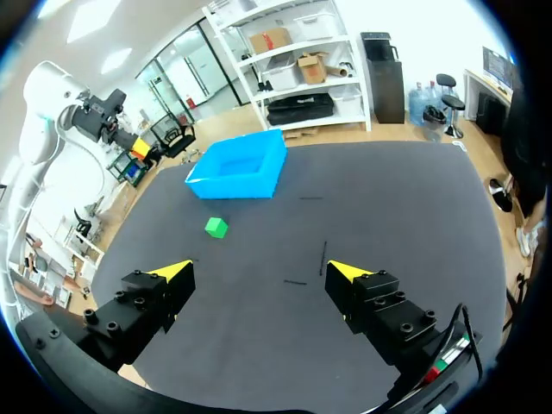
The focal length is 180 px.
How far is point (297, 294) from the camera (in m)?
0.238
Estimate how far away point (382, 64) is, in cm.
101.7
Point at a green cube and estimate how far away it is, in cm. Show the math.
Pixel: (217, 227)
Opposite edges: (208, 222), (226, 234)
Size in pixels = sqrt((226 - 208)^2 + (234 - 222)^2) = 22 px
True size ≈ 4.5 cm
Distance = focal length * true size / size in pixels = 180 * 4.5 / 22 = 36.8 cm
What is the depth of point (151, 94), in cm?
313.9
